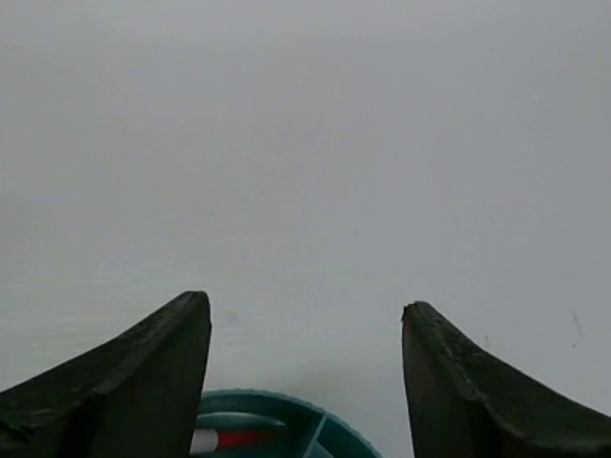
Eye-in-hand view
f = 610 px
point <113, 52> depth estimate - 15.4 in
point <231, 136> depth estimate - 15.1 in
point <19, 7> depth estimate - 15.4 in
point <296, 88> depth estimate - 15.9 in
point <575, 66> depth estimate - 17.8 in
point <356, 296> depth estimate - 14.1 in
